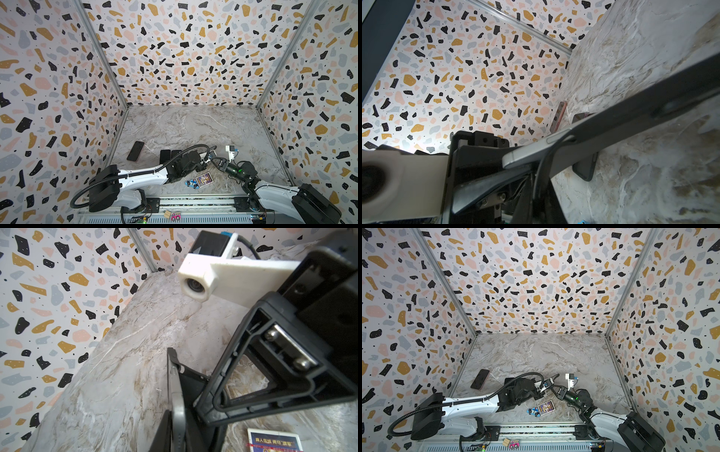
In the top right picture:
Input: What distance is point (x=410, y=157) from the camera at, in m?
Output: Estimated at 0.105 metres.
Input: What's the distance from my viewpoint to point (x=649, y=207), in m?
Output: 0.159 metres, roughly.
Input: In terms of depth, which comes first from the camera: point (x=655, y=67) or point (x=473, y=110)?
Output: It's point (x=655, y=67).
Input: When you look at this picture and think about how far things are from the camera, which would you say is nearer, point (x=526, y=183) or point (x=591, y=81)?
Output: Point (x=526, y=183), it seems.
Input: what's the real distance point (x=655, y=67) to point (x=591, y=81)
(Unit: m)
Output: That's roughly 0.209 metres.
